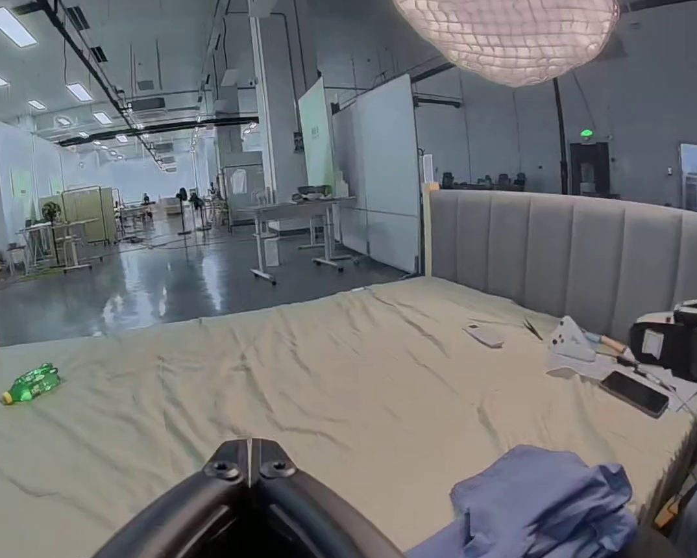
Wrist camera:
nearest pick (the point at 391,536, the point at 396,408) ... the point at 391,536
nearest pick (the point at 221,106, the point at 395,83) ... the point at 395,83
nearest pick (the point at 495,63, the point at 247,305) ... the point at 495,63
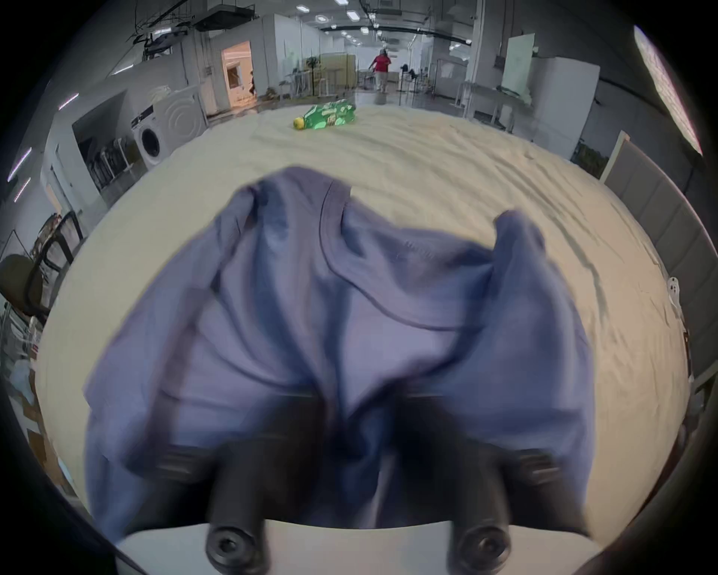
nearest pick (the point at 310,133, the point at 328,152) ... the point at 328,152
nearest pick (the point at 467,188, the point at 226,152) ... the point at 467,188
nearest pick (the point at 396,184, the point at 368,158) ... the point at 396,184
